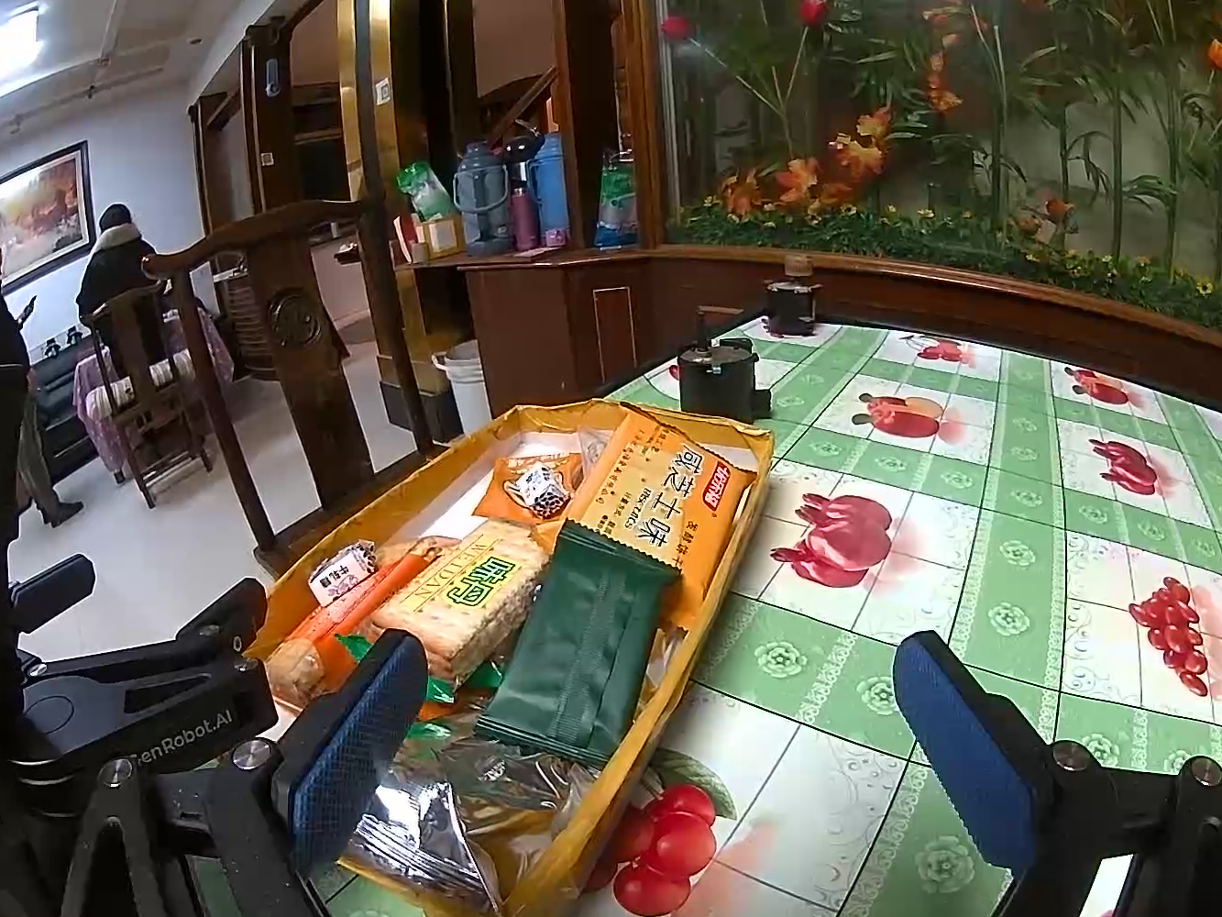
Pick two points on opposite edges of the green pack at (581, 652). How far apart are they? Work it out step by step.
Physical size ≈ 4.9 cm
Edges: (523, 627), (645, 679)
Size in the image = sqrt((645 - 523)^2 + (679 - 627)^2) = 133 px
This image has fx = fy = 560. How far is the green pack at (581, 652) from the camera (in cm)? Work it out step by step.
Distance = focal length * physical size / size in the image = 560 * 4.9 / 133 = 20.6 cm
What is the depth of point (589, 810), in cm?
13.3
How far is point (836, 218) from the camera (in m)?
1.242
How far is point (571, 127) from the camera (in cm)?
139.1
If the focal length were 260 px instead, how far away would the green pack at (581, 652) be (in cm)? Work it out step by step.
Distance = focal length * physical size / size in the image = 260 * 4.9 / 133 = 9.6 cm
